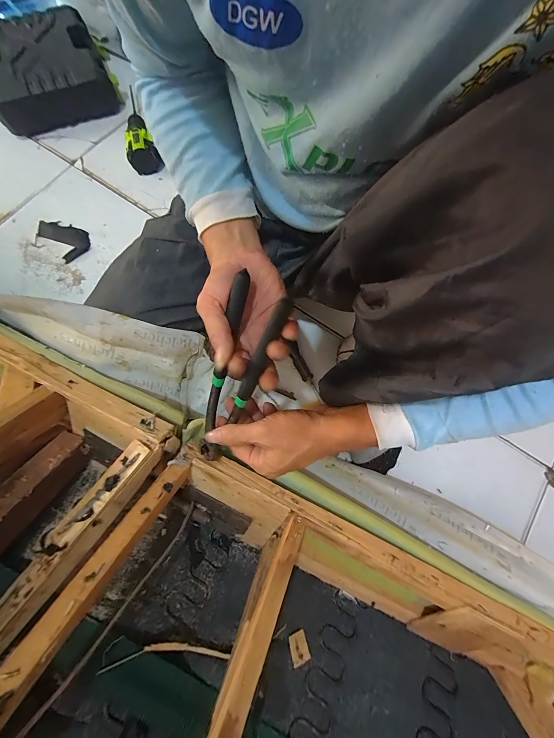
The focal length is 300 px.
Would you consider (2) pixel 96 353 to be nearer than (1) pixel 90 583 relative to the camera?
No

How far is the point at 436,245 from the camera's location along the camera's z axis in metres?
0.165

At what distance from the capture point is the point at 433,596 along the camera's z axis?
35.5 centimetres

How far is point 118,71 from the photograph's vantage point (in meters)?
0.840

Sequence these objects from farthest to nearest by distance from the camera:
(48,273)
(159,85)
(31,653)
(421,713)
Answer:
(48,273), (421,713), (159,85), (31,653)

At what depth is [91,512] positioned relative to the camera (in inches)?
13.14

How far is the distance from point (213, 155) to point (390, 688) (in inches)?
26.12

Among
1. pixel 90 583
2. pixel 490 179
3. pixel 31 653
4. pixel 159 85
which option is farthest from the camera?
pixel 159 85

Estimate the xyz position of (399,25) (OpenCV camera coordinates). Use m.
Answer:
(0.065, -0.183, 0.161)

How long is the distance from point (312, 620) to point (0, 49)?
1.275 meters

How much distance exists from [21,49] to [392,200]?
1.023 meters

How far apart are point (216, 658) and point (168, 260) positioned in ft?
1.631

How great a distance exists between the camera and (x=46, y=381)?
0.388 m

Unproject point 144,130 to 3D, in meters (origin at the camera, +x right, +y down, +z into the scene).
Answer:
(-0.292, -0.527, 0.668)

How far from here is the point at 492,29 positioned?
0.481ft

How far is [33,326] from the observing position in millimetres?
432

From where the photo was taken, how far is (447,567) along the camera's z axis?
1.203ft

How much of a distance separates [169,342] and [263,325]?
178mm

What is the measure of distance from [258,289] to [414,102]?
0.189 metres

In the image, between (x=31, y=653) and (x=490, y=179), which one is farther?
(x=31, y=653)

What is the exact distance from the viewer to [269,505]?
14.18 inches

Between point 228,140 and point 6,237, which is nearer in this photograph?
point 228,140

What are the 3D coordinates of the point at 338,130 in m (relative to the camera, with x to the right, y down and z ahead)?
(0.045, -0.178, 0.226)
